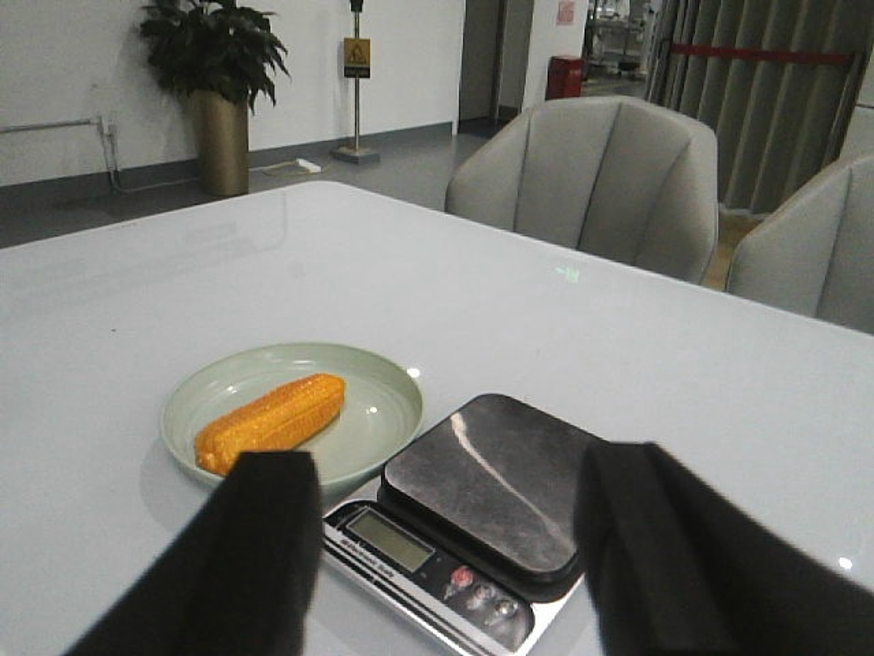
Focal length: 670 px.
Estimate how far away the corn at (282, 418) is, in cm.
51.2
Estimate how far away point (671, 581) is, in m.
0.084
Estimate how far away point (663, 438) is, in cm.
55.8
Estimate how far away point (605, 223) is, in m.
1.210
